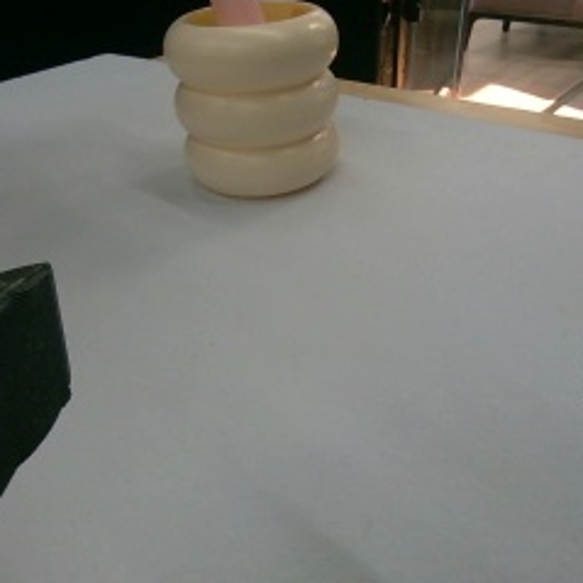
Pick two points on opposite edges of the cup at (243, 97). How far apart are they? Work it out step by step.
Actual size ~ 9.6 cm
Opposite edges: (176, 97), (337, 97)
Size in pixels = 337 - 176 = 161 px
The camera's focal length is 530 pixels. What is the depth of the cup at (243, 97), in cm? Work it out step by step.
Depth = focal length * actual size / size in pixels = 530 * 9.6 / 161 = 31.6 cm
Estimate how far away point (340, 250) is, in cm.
28.4
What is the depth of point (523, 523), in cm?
15.7
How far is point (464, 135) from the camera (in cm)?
39.9
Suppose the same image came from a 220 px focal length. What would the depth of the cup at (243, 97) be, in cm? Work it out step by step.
Depth = focal length * actual size / size in pixels = 220 * 9.6 / 161 = 13.1 cm
